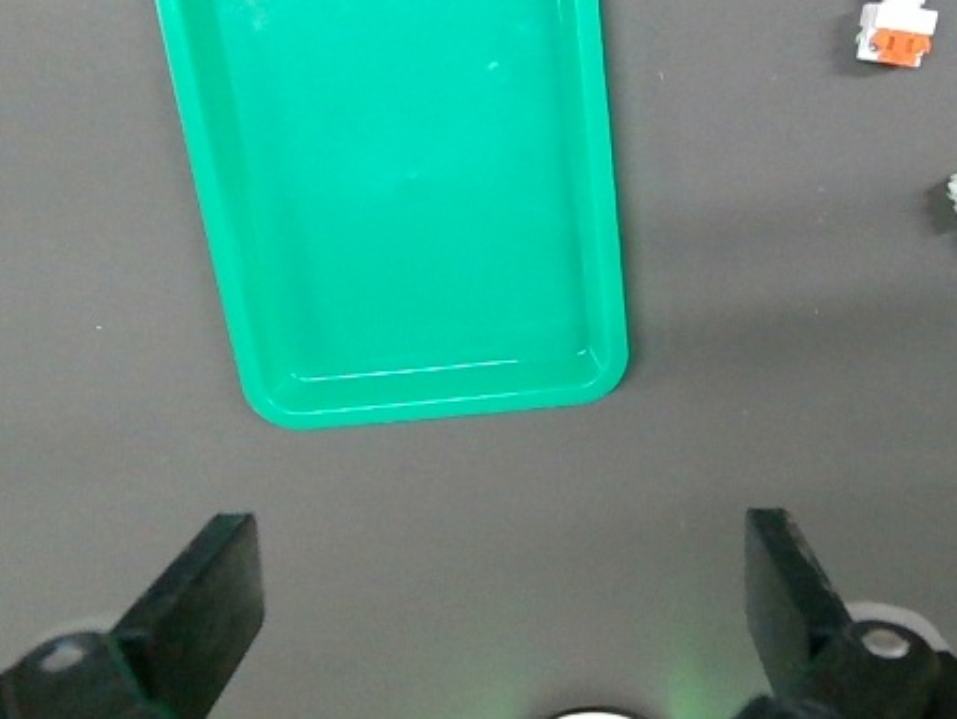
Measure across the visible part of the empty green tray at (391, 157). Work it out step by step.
Real size ≈ 26.2 cm
Edges: (195, 182), (609, 137)
Size in pixels = √((609 − 195)² + (182 − 137)²) = 416 px
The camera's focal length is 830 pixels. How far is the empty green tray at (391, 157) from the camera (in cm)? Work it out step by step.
Depth = focal length × real size ÷ size in pixels = 830 × 26.2 ÷ 416 = 52.3 cm
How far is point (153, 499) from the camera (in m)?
0.620
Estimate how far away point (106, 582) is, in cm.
64.0
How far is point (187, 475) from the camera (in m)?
0.614
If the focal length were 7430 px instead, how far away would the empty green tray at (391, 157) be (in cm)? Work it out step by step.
Depth = focal length × real size ÷ size in pixels = 7430 × 26.2 ÷ 416 = 467.9 cm
